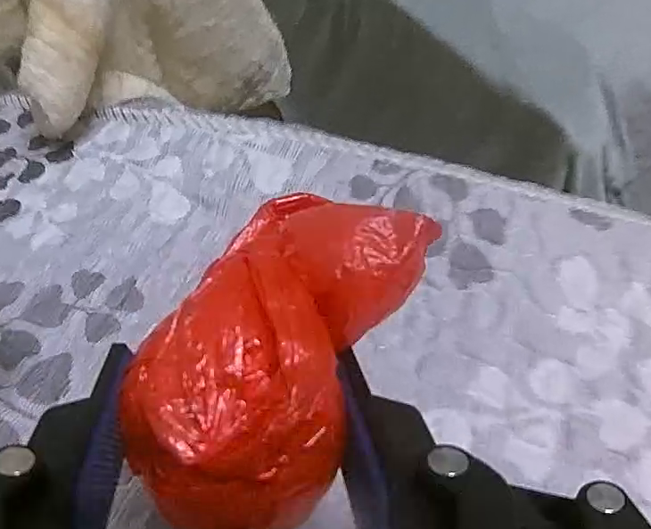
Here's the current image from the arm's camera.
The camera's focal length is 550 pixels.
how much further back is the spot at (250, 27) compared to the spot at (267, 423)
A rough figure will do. Roughly 38 cm
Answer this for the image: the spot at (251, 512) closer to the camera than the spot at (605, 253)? Yes
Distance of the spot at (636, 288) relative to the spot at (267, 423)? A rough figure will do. Roughly 22 cm
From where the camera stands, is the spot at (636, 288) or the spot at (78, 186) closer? The spot at (636, 288)
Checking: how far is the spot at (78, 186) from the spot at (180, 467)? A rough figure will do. Roughly 26 cm
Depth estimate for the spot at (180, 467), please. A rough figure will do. Roughly 9 cm
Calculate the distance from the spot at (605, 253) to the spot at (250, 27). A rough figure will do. Roughly 37 cm
